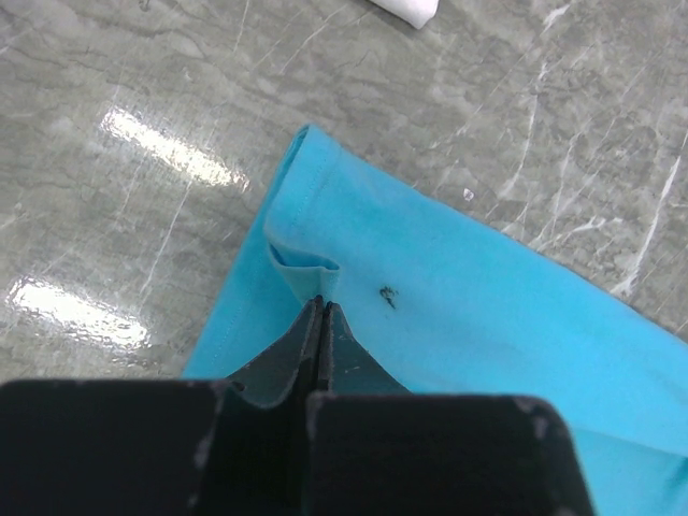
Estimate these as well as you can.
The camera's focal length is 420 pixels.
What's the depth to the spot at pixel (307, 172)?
I'd estimate 0.210m.
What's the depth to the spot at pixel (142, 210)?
I'd estimate 0.194m.
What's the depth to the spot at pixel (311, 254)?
I'd estimate 0.207m.
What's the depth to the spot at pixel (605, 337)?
I'd estimate 0.285m.
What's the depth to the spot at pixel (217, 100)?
I'd estimate 0.198m.
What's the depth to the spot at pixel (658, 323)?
I'd estimate 0.305m.
